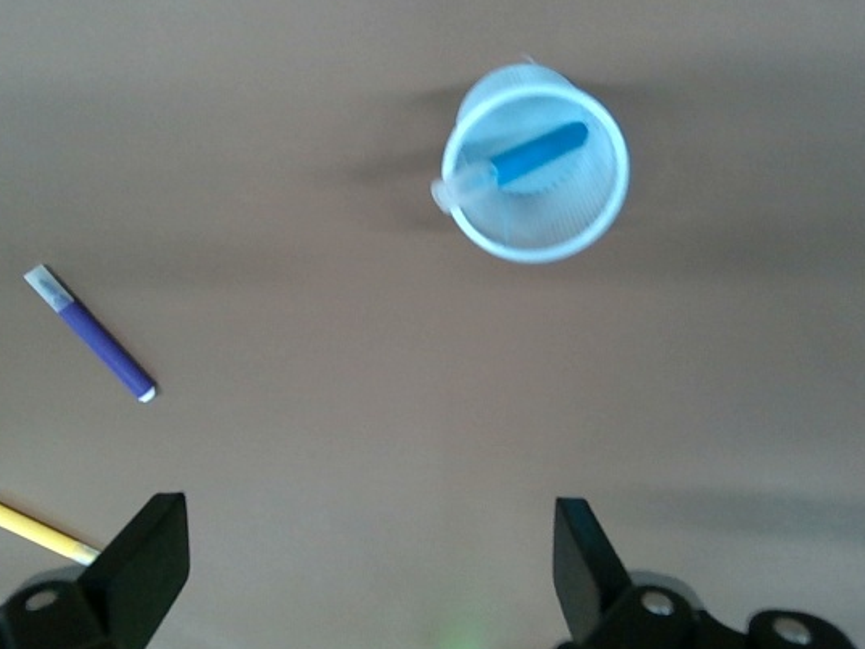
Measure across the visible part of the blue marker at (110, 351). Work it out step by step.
True span ≈ 13.1 cm
Edge pixels: (33, 270), (152, 396)
Span in pixels = √((152 − 33)² + (396 − 270)²) = 173 px
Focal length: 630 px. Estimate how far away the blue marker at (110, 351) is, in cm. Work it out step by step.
Depth = focal length × true span / span in pixels = 630 × 13.1 / 173 = 47.7 cm
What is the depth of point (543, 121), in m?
0.379
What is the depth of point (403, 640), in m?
0.627
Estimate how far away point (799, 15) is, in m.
0.347
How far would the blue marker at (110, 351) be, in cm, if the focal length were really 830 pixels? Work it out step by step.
Depth = focal length × true span / span in pixels = 830 × 13.1 / 173 = 62.8 cm
